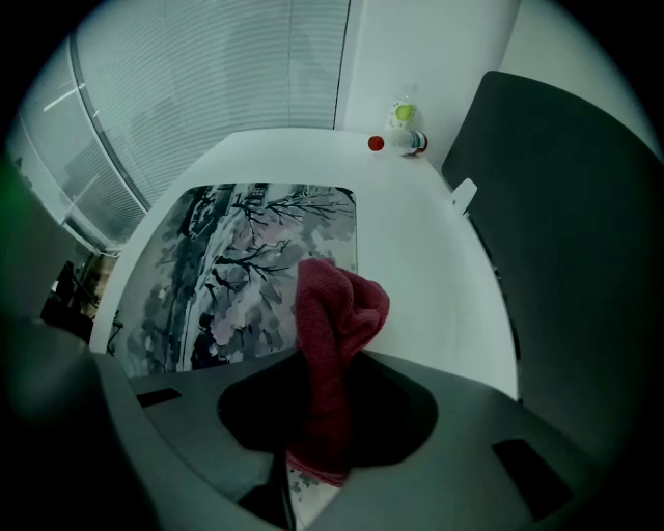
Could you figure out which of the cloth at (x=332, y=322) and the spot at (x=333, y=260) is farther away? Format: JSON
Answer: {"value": "spot at (x=333, y=260)"}
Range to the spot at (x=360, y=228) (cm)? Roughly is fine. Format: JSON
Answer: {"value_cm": 18}
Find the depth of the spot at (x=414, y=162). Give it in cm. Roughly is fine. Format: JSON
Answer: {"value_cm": 31}
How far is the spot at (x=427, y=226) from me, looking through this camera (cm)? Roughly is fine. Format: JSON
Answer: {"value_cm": 20}
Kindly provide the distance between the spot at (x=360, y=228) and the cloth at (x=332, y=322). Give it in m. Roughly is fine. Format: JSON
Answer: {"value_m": 0.13}
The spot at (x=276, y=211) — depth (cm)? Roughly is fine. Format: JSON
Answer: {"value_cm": 19}
